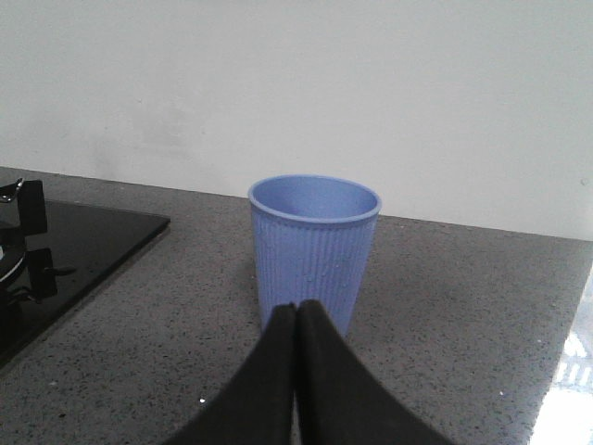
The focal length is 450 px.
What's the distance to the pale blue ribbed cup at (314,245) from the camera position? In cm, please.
Somewhere near 24.6 cm.
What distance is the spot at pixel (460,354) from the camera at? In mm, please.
About 314 mm.
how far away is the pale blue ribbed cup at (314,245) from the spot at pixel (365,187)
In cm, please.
roughly 7.5 cm
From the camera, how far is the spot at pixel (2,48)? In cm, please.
It's roughly 56.8 cm from the lens.
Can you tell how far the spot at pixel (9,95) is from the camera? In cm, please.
I'd say 58.9 cm.
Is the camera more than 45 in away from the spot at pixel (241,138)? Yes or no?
No.
